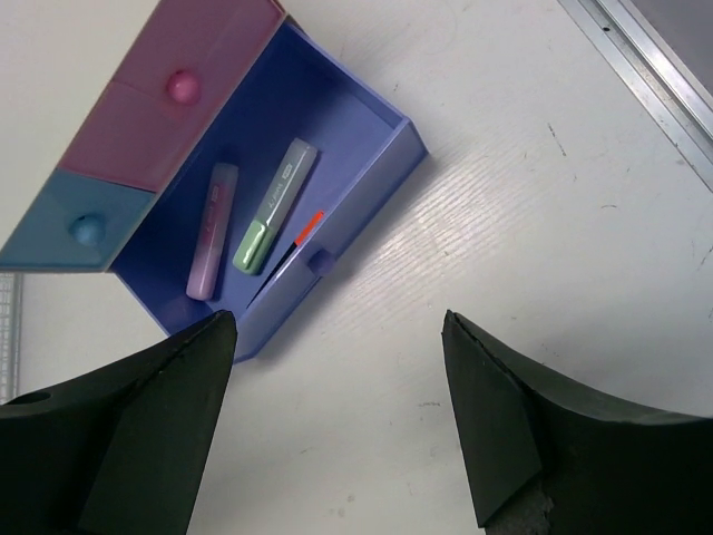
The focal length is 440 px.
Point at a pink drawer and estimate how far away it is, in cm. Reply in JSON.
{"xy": [147, 122], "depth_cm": 26.2}
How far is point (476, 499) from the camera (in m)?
0.110
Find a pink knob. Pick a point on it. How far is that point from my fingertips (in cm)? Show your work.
Where the fingertips would meet: pixel (338, 322), depth ≈ 14.9 cm
Pink knob: pixel (184, 86), depth ≈ 25.3 cm
Ahead = object depth - fingertip depth = 25.3 - 14.9 = 10.4 cm
Right of the fingertips ≈ -9.5 cm
Down from the fingertips ≈ -12.6 cm
Total distance = sqrt(ahead^2 + right^2 + down^2) = sqrt(10.4^2 + (-9.5)^2 + (-12.6)^2) = 18.9 cm
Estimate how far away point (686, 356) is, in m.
0.277
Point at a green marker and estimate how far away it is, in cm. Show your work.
Position in the image: (301, 156)
Edge pixels: (242, 271), (307, 143)
Apparent size = sqrt((307 - 242)^2 + (271 - 143)^2) = 144 px
Actual size ≈ 11.6 cm
Depth = focal length * actual size / apparent size = 440 * 11.6 / 144 = 35.4 cm
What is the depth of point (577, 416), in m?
0.065
